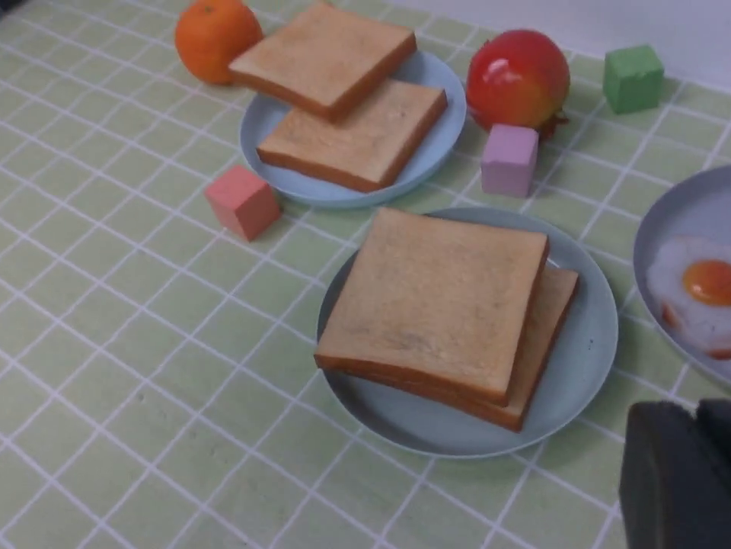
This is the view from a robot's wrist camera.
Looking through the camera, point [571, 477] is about 0.371 m away.
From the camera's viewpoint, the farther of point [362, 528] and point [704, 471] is point [362, 528].
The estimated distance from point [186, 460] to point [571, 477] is 0.226 m.
